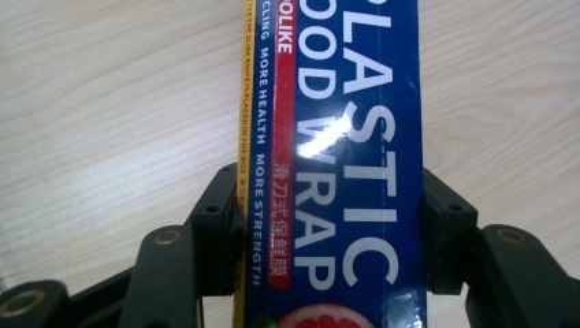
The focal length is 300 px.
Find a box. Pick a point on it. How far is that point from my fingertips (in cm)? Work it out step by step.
Where the fingertips would meet: pixel (315, 183), depth ≈ 11.4 cm
Box: pixel (331, 160), depth ≈ 7.9 cm
Forward = object depth - fingertip depth = 7.9 - 11.4 = -3.5 cm
Right of the fingertips ≈ 0.1 cm
Down from the fingertips ≈ -0.8 cm
Straight-line distance = √(forward² + right² + down²) = √((-3.5)² + 0.1² + (-0.8)²) = 3.6 cm
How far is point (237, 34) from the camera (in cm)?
18.8
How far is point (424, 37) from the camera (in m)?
0.202
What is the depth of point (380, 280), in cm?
7.5
